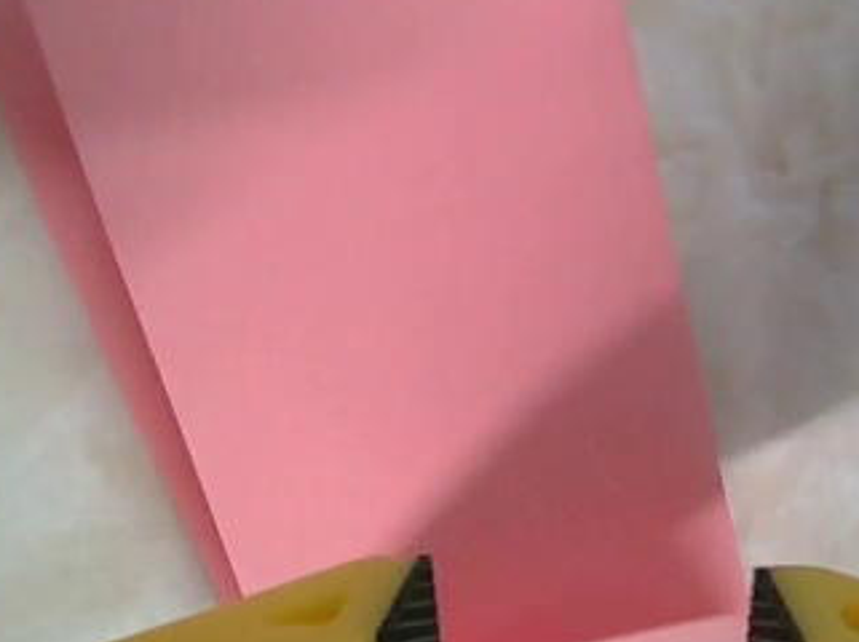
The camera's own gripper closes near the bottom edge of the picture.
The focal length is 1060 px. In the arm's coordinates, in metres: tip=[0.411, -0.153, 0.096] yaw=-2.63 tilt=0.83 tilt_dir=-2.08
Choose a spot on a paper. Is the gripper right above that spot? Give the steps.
Paper: at (357, 140)
Spot straight below the gripper: (242, 449)
Gap right in the picture ≈ 0.014 m
Gap up in the picture ≈ 0.044 m
Picture right, in the arm's axes = (cos(yaw), sin(yaw)) = (cos(-2.63), sin(-2.63)) = (-0.872, -0.490)
Picture up, in the arm's axes = (-sin(yaw), cos(yaw)) = (0.490, -0.872)
Move = gap right × picture right + gap up × picture up = 0.014 × (-0.872, -0.490) + 0.044 × (0.490, -0.872) = (0.009, -0.045) m
New position = tip + move = (0.411, -0.153) + (0.009, -0.045) = (0.420, -0.198) m
Distance to move = √(0.009² + (-0.045)²) = 0.046 m
Lined up (within 0.02 m)? 0.046 ≥ 0.02, so no
